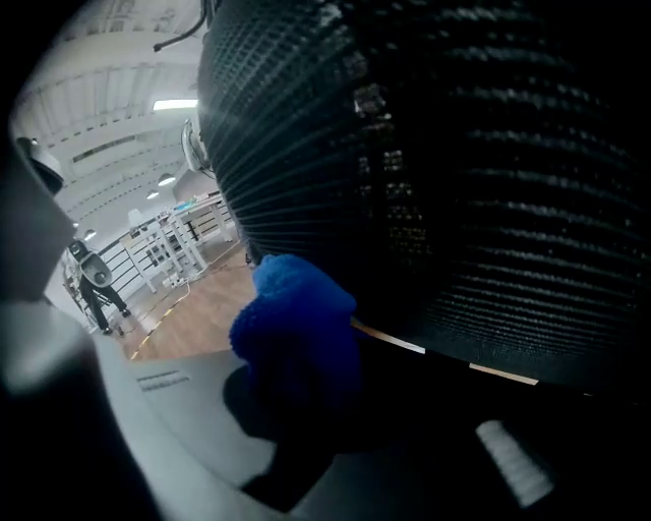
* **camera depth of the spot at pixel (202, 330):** 76.9cm
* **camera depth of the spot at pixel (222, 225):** 218.6cm
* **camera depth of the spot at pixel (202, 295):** 110.5cm
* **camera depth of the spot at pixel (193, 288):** 123.3cm
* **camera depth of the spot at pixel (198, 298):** 107.5cm
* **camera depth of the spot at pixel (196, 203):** 147.3cm
